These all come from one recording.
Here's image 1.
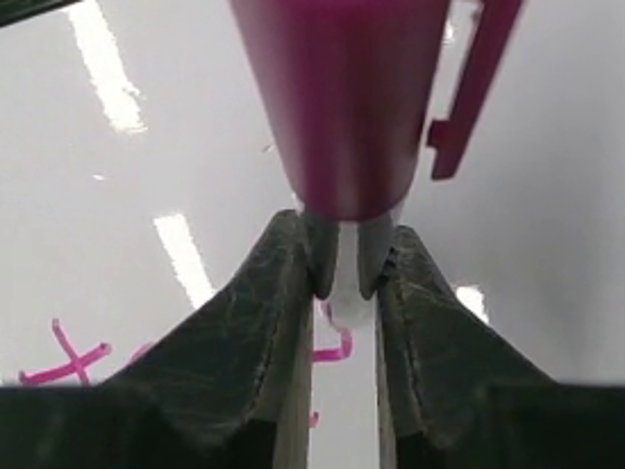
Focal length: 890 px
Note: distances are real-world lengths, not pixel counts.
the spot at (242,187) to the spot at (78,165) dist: 1.5 inches
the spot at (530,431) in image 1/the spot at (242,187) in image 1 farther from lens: the spot at (242,187) in image 1
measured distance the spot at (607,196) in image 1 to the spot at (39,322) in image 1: 5.2 inches
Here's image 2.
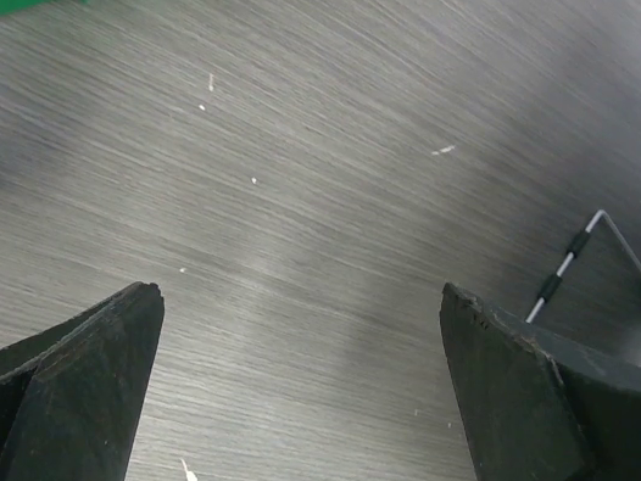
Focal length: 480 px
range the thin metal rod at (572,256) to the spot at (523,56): 7.2 inches
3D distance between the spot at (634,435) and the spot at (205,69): 11.5 inches
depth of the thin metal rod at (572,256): 17.2 inches
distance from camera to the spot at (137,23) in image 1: 7.2 inches
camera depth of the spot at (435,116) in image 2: 14.7 inches
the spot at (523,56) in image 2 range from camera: 16.5 inches
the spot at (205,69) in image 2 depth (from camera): 11.7 inches
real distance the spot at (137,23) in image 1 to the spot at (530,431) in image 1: 6.4 inches
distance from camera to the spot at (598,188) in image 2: 17.9 inches
